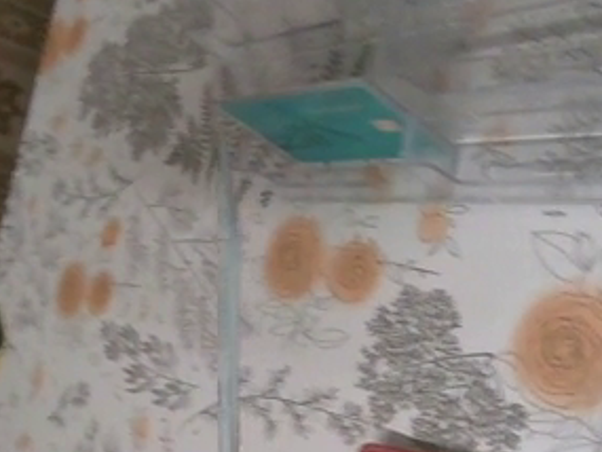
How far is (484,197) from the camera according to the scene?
0.32 m

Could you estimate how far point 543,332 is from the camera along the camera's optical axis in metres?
0.29

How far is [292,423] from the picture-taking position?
1.200 feet

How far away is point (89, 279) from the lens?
53.0 cm

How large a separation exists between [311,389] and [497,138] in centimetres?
13.0

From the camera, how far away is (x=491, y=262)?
0.31 meters

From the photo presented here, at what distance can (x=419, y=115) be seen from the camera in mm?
321

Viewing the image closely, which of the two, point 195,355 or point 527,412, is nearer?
point 527,412

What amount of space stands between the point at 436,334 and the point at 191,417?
157mm

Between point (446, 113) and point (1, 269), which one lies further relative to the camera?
point (1, 269)

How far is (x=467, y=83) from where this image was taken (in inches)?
13.50

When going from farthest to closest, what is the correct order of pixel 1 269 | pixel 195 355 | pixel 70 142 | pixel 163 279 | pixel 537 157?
1. pixel 1 269
2. pixel 70 142
3. pixel 163 279
4. pixel 195 355
5. pixel 537 157

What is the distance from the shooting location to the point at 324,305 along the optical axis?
0.37m

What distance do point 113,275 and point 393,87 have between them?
25.9 cm

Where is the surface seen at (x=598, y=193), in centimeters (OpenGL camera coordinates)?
(9.9, 1.0, -29.1)

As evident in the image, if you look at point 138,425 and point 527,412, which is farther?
point 138,425

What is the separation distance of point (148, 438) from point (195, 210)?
12.9 centimetres

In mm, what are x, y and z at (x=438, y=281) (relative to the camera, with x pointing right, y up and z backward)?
(53, -22, -329)

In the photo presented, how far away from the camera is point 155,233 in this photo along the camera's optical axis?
484 millimetres

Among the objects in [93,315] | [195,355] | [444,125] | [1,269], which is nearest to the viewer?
[444,125]

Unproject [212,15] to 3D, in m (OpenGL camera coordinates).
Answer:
(-0.053, 0.121, -0.494)

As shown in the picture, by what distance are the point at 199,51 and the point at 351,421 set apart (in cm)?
25.2
